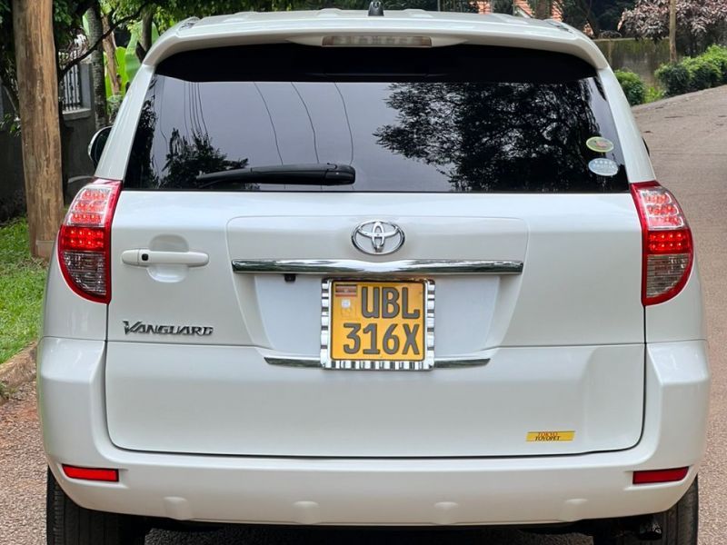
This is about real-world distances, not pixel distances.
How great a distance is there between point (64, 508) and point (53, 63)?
698 centimetres

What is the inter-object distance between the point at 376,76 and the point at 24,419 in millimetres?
3361

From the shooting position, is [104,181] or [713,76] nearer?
[104,181]

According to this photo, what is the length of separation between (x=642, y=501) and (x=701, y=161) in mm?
15953

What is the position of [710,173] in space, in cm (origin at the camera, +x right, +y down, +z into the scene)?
(492, -140, 1647)

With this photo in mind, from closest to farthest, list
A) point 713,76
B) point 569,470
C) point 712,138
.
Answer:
point 569,470
point 712,138
point 713,76

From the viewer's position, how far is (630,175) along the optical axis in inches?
124

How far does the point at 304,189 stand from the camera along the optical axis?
121 inches

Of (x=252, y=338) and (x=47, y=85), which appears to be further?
(x=47, y=85)

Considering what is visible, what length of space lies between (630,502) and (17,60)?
7900 millimetres

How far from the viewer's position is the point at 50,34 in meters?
9.67

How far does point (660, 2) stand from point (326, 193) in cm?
3724

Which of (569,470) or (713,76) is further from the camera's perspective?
(713,76)

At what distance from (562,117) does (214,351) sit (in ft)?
3.78

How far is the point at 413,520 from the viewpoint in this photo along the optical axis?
303cm

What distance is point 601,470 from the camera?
3.00 m

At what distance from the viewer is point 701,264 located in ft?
32.1

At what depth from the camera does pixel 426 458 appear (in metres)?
3.00

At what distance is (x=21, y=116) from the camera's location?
9812mm

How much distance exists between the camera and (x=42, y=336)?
324cm

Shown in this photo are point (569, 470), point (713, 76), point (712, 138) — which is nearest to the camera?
point (569, 470)

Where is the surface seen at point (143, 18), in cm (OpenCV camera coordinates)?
(-338, -390, 1781)

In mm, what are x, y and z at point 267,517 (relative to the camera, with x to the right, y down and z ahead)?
(-249, 637, 3021)
